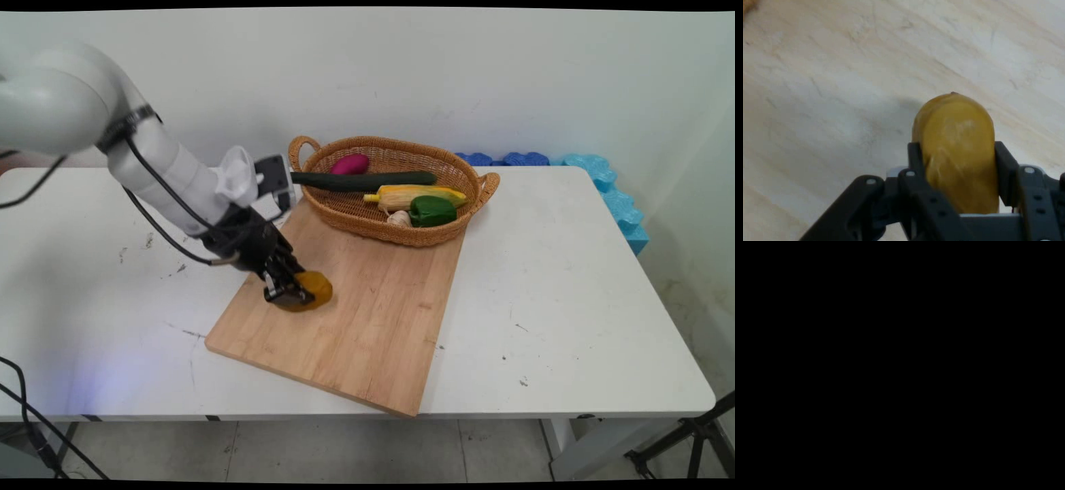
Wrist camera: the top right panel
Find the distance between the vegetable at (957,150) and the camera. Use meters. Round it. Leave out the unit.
0.17
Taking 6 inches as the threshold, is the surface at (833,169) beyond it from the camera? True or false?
true
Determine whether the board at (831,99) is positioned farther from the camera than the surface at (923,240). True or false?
true
